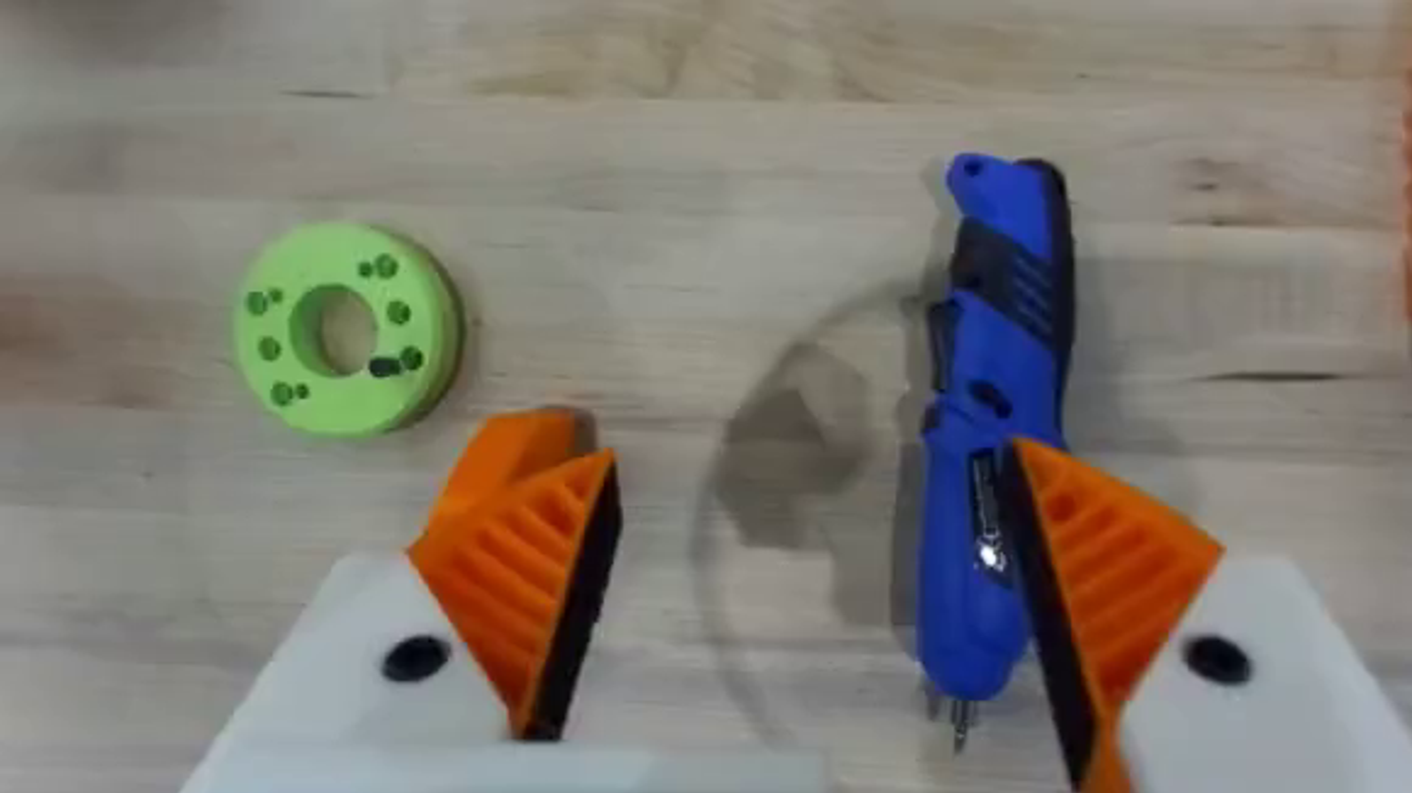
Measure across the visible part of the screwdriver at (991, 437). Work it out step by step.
Actual size ≈ 22.1 cm
Endpoints: (969, 724), (1013, 161)
Size in pixels = sqrt((1013 - 969)^2 + (724 - 161)^2) = 565 px
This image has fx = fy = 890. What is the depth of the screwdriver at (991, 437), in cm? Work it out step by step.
Depth = focal length * actual size / size in pixels = 890 * 22.1 / 565 = 34.8 cm
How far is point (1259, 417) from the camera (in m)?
0.358
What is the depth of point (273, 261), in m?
0.365
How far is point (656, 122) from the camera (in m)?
0.369
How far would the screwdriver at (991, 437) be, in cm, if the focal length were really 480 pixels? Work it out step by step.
Depth = focal length * actual size / size in pixels = 480 * 22.1 / 565 = 18.8 cm
